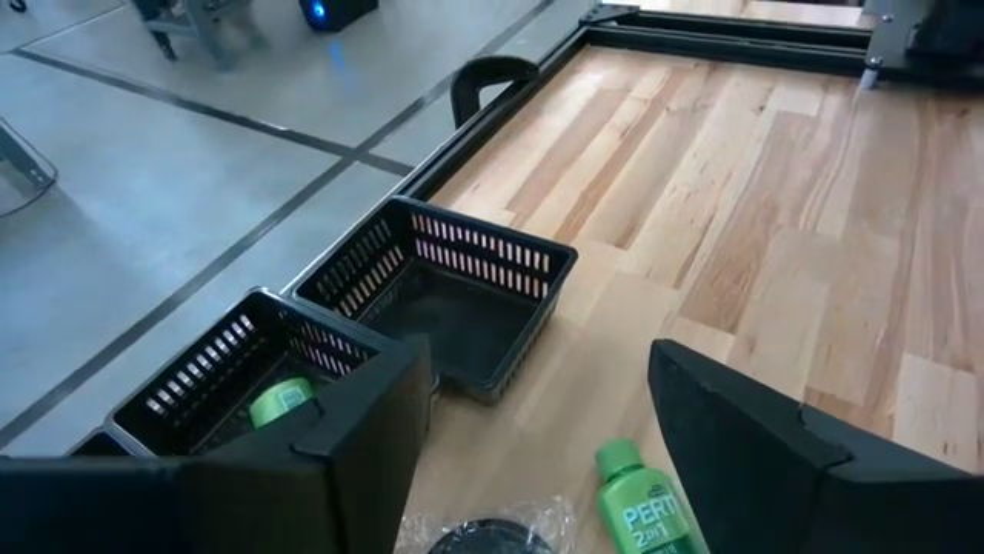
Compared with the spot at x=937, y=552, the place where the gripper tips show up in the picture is higher.
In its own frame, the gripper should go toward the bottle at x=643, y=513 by 2.3in to the right and 5.0in down.
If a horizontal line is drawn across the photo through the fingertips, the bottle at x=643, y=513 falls below it.
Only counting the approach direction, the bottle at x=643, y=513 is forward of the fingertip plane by 3.4in.
